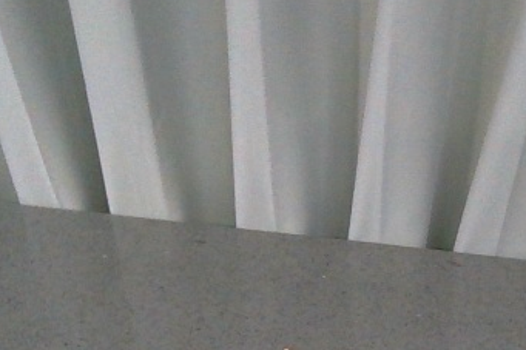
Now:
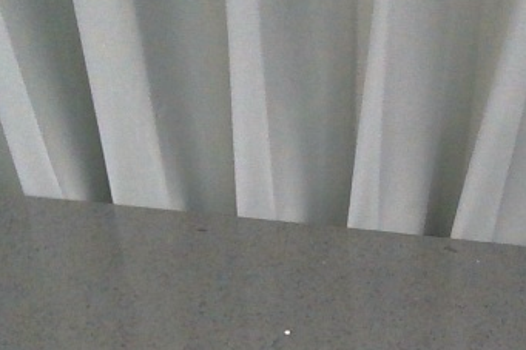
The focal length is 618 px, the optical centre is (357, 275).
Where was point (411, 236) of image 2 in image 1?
[413, 249]
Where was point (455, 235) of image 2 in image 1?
[459, 248]
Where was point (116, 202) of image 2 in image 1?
[113, 212]
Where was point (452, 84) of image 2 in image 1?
[456, 95]
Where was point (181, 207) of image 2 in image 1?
[179, 218]
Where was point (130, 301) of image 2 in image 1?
[125, 316]
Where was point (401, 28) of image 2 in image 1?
[405, 38]
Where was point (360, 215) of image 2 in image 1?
[361, 227]
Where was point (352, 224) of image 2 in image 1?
[353, 236]
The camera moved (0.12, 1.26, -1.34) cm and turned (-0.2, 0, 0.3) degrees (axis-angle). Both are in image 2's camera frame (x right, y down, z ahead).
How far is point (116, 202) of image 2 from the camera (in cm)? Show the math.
Same point in image 1: (113, 212)
Lens distortion: small
Without the rotation = (113, 212) rotated by (0.2, 0, -0.3) degrees = (113, 211)
Shift in y = 211 - 202 = 9 px, too small to triangulate
Depth by eye ≈ 75.0 cm
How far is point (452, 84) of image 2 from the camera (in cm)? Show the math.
Same point in image 1: (456, 95)
Lens distortion: small
Without the rotation = (456, 95) rotated by (0.2, 0, -0.3) degrees = (455, 92)
Shift in y = 92 - 84 = 8 px, too small to triangulate
Depth by eye ≈ 61.3 cm
